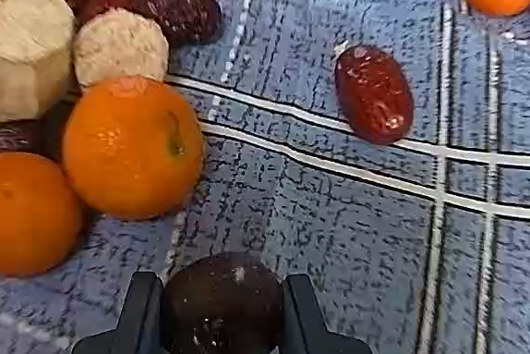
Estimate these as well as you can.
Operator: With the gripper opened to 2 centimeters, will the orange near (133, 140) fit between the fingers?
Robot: no
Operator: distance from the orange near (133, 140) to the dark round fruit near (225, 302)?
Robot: about 4.4 centimeters
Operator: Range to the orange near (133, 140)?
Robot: about 12.9 centimeters
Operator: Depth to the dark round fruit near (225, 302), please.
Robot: about 10.8 centimeters
